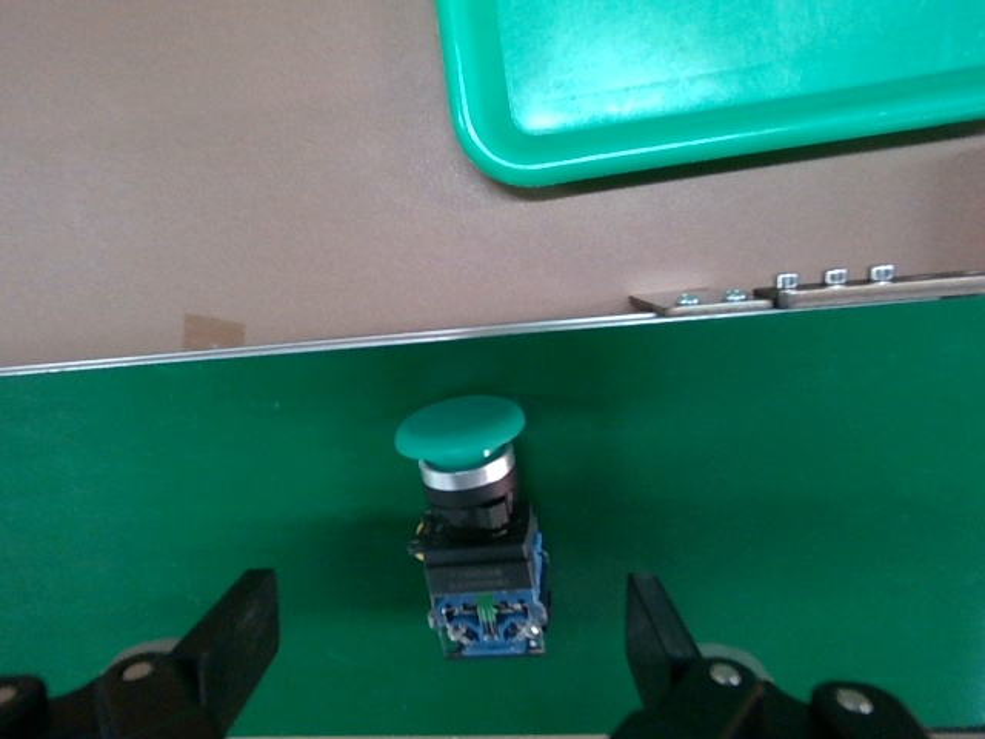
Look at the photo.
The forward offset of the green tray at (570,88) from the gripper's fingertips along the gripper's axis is 92 millimeters.
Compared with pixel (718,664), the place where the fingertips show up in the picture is higher.
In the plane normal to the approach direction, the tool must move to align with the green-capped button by 0 millimeters right and 40 millimeters up.
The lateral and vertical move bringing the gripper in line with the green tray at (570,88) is 41 millimeters right and 163 millimeters up.
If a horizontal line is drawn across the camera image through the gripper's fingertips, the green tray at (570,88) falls above it.
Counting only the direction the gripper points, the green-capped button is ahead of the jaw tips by 18 millimeters.
